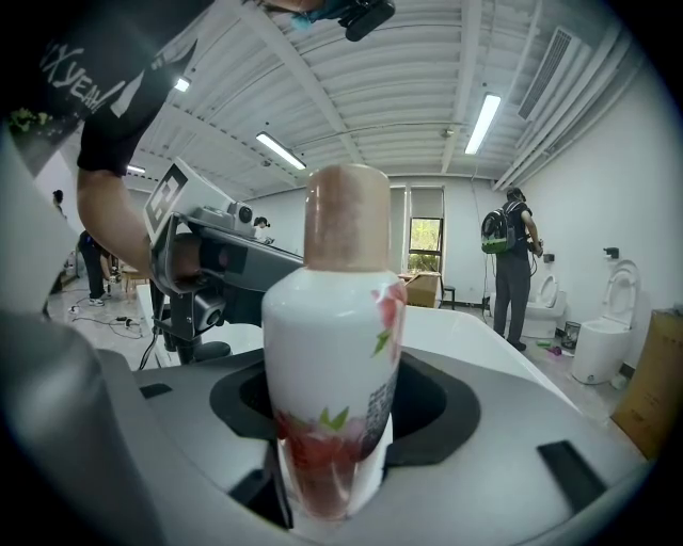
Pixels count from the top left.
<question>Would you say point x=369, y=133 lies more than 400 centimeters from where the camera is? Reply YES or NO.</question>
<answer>NO</answer>
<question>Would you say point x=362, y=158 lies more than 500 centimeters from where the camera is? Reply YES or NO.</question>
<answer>NO</answer>
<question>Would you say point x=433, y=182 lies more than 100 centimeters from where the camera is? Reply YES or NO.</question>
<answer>YES</answer>
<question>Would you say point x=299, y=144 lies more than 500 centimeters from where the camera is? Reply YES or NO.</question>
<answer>NO</answer>
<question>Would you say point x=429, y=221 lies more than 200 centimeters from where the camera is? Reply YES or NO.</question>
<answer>YES</answer>
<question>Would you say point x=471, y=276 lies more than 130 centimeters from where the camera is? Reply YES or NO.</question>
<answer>YES</answer>
